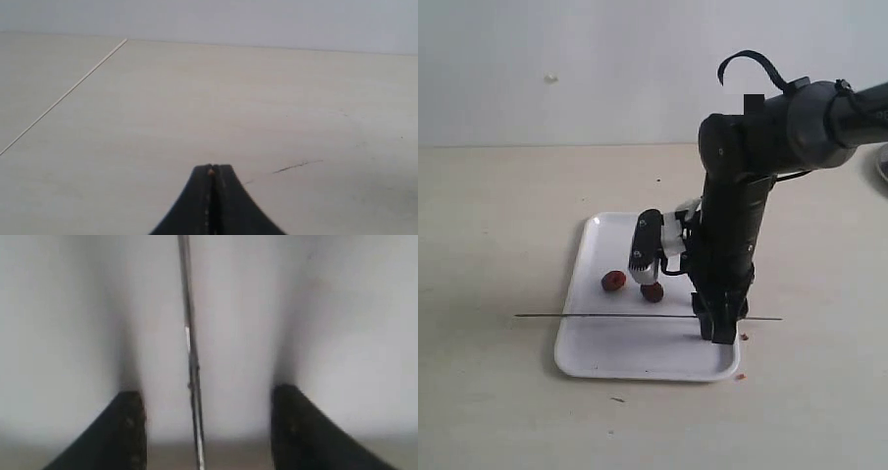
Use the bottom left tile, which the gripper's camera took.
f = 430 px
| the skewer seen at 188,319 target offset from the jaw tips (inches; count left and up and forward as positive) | +0.2, +1.1, +0.3 |
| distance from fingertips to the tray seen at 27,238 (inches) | 2.7 |
